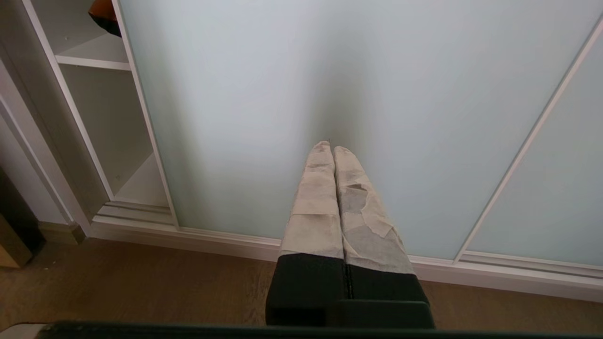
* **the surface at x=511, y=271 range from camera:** 90 cm
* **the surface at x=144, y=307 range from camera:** 80 cm
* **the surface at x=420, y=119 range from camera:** 62 cm
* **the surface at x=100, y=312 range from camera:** 79 cm
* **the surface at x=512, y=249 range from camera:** 86 cm
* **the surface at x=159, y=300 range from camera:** 82 cm
